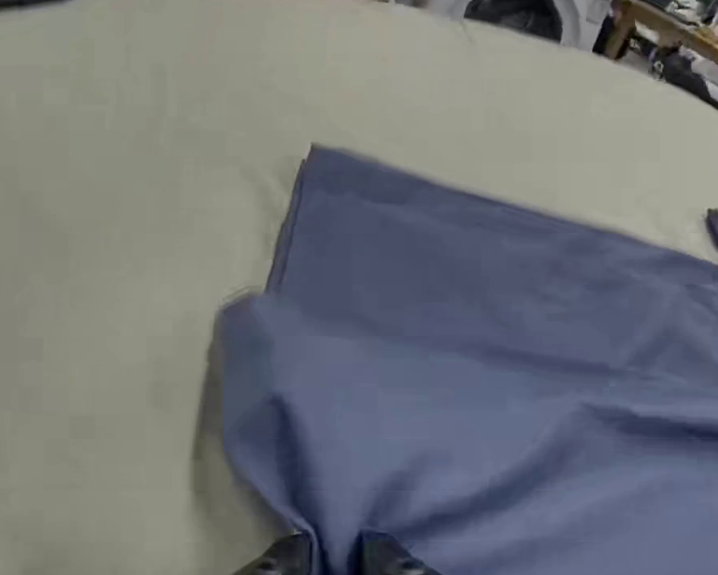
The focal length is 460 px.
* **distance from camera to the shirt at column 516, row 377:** 20cm
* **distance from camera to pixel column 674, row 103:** 84cm
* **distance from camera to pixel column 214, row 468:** 17cm
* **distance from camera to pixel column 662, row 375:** 24cm
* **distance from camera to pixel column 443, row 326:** 21cm
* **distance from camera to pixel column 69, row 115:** 33cm
